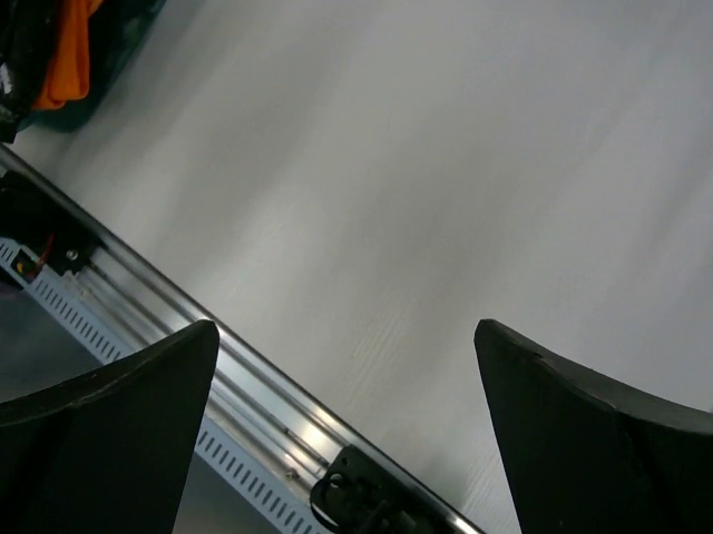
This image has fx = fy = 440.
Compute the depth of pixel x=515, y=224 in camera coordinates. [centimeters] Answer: The depth is 44.0 cm.
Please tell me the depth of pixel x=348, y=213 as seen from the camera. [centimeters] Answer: Looks like 48.7 cm.
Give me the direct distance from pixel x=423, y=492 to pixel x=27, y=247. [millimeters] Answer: approx 589 mm
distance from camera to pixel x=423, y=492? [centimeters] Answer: It's 42.3 cm away.
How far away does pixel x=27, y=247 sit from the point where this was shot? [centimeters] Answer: I'd estimate 58.2 cm.
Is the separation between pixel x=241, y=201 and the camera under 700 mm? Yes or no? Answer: Yes
